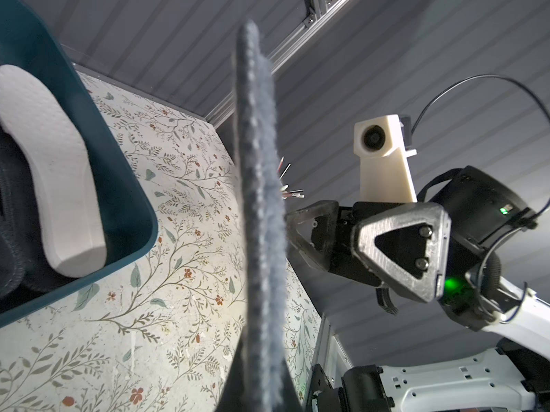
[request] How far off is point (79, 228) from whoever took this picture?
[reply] Roughly 217 millimetres.
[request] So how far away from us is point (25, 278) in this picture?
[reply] Roughly 175 millimetres.
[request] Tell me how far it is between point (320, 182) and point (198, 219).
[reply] Roughly 407 millimetres.
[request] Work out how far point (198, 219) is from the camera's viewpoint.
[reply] Roughly 455 millimetres.
